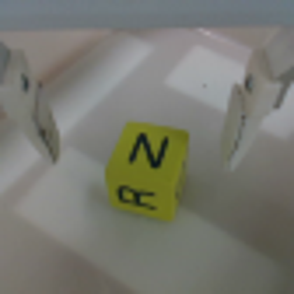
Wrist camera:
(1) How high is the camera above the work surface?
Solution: The camera is at 181mm.
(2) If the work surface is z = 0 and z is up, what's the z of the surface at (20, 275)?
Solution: It's 0mm up.
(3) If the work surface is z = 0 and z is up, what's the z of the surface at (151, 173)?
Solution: Its height is 35mm.
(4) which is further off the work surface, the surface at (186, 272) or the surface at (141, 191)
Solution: It's the surface at (141, 191).
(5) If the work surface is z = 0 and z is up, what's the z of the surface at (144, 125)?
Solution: It's 35mm up.
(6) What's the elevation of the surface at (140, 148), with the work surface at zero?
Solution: Its height is 35mm.
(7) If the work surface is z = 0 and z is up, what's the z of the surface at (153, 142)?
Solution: Its height is 36mm.
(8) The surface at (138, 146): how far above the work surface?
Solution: It's 35mm up.
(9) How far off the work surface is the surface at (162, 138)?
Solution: It's 36mm up.
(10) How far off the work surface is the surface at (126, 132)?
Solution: Its height is 35mm.
